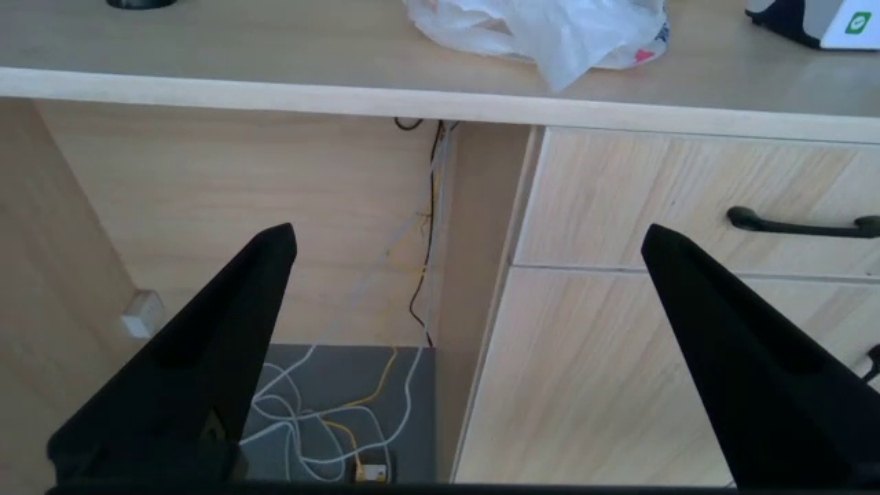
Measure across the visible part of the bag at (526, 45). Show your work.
True span ≈ 17.2 cm
Edge pixels: (440, 45), (666, 45)
Apparent span = 666 - 440 = 226 px
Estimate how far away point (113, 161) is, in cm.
85.8
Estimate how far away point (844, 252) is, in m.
0.386
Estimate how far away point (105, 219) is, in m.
0.948
